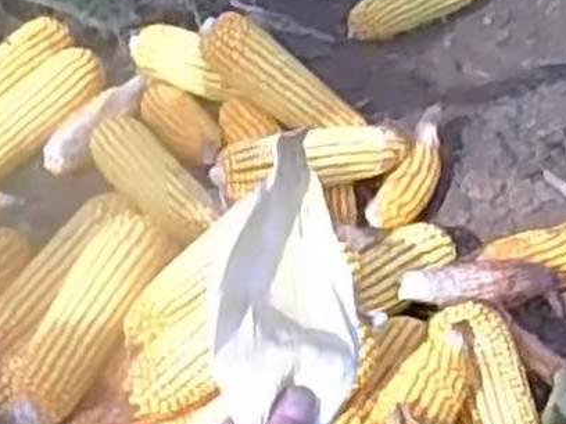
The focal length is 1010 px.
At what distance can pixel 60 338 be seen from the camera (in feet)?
2.440

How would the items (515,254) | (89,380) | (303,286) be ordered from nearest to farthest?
(303,286)
(89,380)
(515,254)

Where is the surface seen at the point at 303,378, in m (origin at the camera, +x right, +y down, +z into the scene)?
(0.008, 0.064, 0.383)

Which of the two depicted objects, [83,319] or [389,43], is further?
[389,43]

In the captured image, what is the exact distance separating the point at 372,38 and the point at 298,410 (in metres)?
0.888

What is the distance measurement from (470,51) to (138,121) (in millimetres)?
468

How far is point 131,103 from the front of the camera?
104.6 cm

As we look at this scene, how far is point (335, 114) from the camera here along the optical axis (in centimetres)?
101.5

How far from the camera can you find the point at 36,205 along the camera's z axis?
980 mm

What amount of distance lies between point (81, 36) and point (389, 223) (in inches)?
16.76

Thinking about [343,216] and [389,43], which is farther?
[389,43]

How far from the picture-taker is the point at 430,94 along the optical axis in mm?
1187

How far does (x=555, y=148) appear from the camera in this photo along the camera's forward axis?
1.095m

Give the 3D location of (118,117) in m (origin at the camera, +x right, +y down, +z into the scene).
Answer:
(-0.167, -0.096, 1.033)

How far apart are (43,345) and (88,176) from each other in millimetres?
301

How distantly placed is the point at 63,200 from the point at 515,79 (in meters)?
0.574

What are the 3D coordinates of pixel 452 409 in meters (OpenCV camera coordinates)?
(0.121, 0.141, 0.717)

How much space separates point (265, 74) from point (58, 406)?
16.16 inches

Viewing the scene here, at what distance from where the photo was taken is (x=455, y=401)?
71.9 centimetres

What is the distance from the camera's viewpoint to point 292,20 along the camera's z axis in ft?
4.029

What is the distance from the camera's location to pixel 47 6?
1139mm

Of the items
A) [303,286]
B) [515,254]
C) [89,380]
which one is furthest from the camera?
[515,254]

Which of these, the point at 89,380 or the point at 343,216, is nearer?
the point at 89,380
